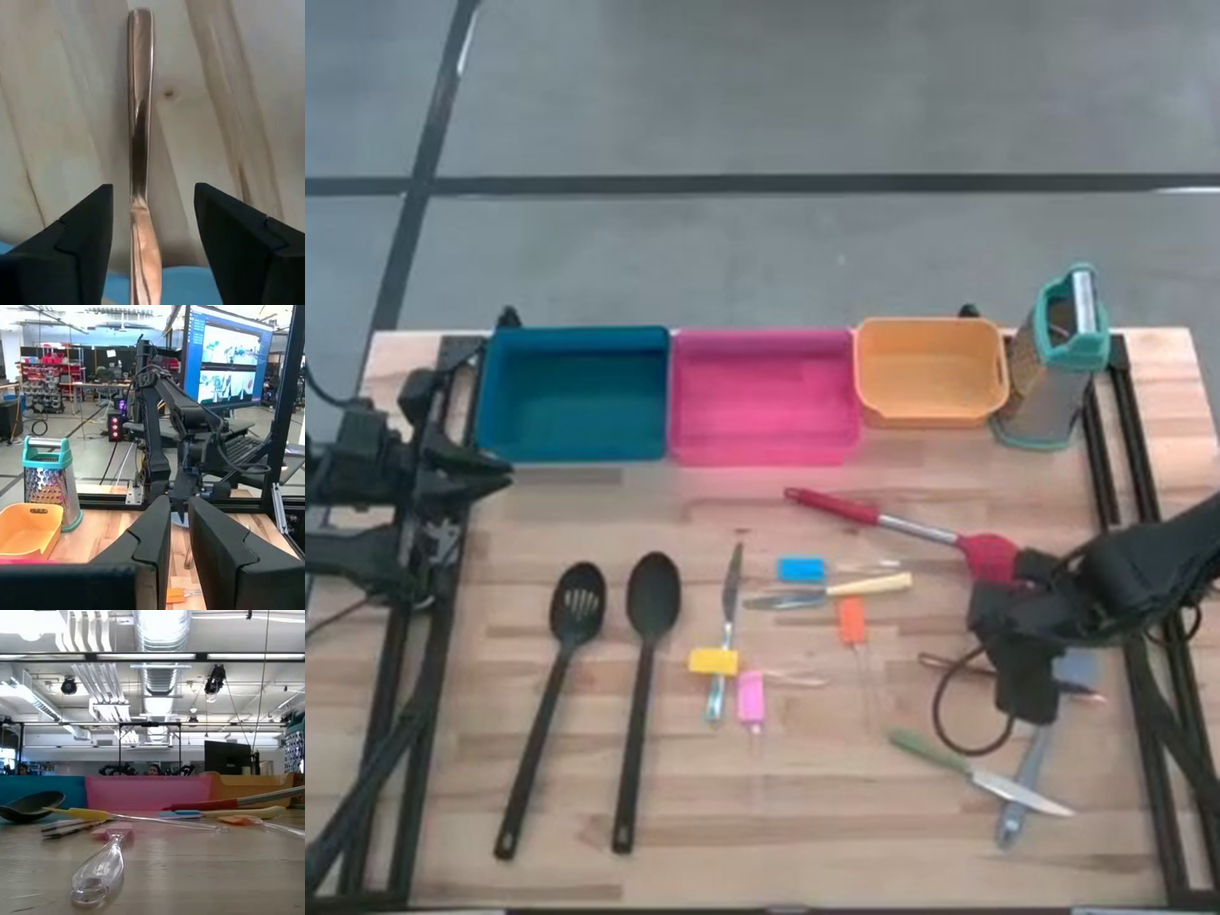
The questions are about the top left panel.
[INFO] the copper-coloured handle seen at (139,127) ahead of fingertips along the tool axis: 6.2 centimetres
